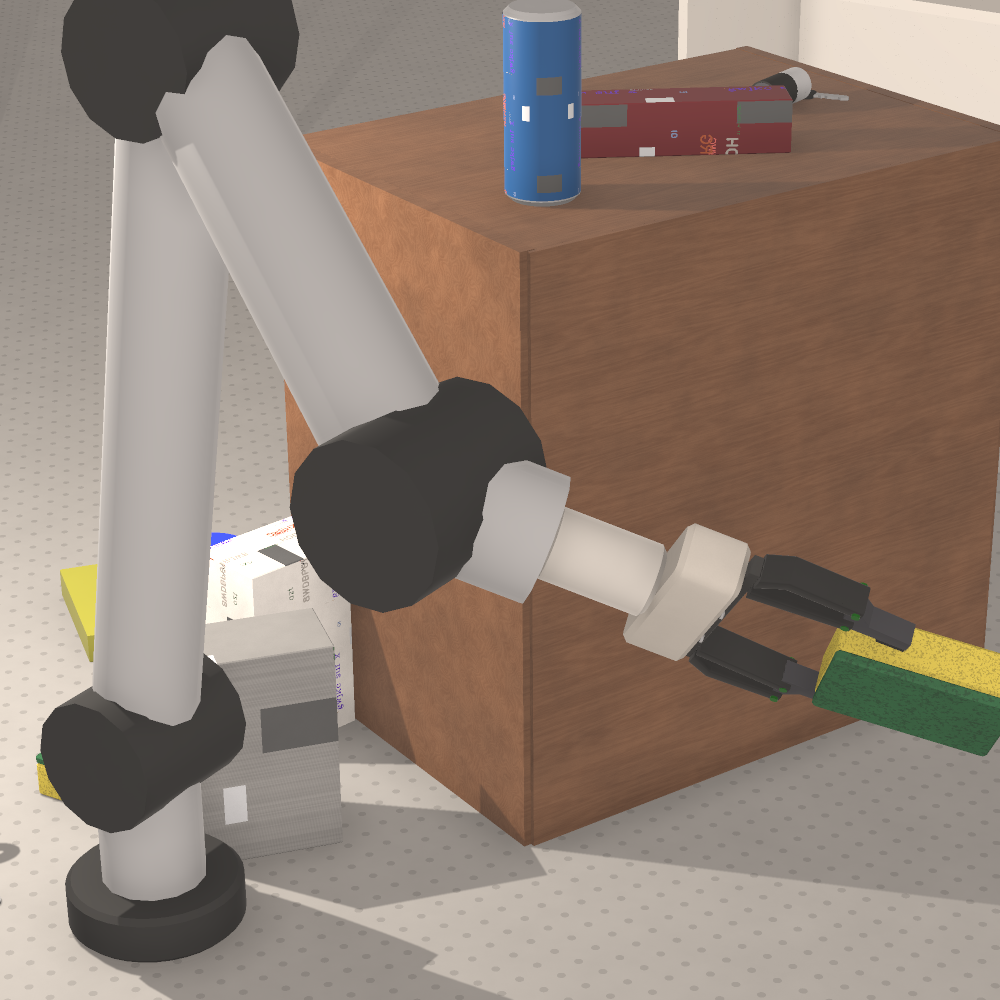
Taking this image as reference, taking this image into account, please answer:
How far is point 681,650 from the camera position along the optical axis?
1.367 m

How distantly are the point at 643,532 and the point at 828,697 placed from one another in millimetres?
452

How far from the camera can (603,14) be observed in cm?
411.4

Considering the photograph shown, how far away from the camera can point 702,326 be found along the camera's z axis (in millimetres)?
1771

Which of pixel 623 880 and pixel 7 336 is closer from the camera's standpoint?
pixel 623 880

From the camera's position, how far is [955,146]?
1.867 m

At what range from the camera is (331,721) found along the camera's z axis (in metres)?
1.812

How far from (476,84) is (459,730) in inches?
79.05

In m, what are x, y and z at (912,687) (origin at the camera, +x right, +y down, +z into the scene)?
(0.215, 0.098, 1.330)

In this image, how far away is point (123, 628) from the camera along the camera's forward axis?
1.634 m

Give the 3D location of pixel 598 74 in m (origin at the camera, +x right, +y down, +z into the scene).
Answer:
(0.146, -0.631, 3.779)

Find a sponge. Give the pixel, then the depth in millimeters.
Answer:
[915,687], 1329 millimeters

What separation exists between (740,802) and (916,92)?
1682 mm

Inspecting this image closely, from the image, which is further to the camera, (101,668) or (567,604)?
(567,604)

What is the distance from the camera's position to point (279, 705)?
1.794 m

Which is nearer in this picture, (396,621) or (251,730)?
(251,730)

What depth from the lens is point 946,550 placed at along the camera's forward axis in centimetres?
200.2

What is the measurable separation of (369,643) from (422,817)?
156 millimetres
